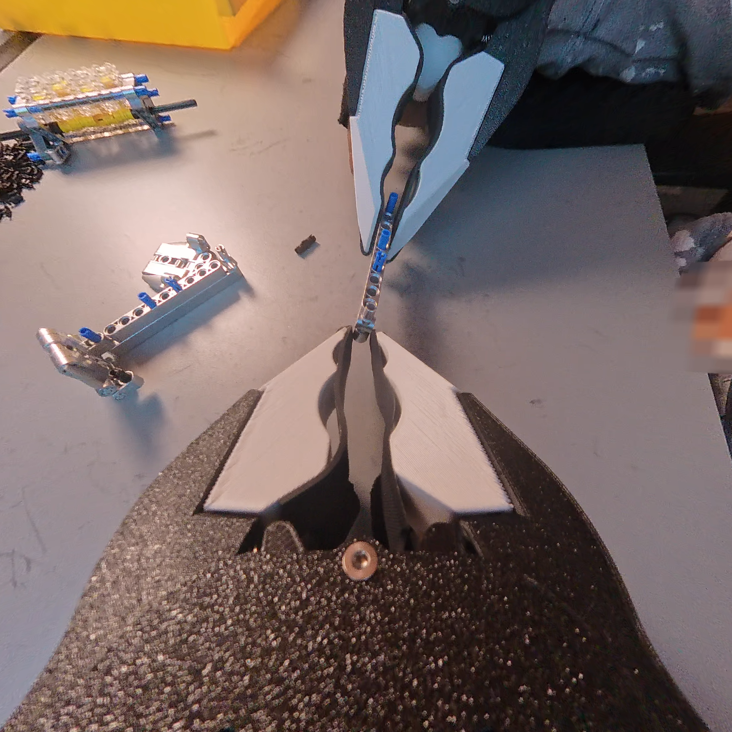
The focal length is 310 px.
What depth does the camera see the spot at (22, 603) at? The depth is 13.2 centimetres.
distance from camera to the spot at (59, 27)? The spot at (59, 27) sits about 31.3 centimetres away.
The spot at (94, 463) is how far from the camera? Approximately 15.4 centimetres.
If I'm looking through this camera, how far away is the spot at (170, 454)? I'd say 15.5 centimetres.
How much distance separates the camera from the spot at (120, 196)? Close to 23.0 centimetres.
does the camera sit more than 40 centimetres from the spot at (198, 130)
Return a boolean. false
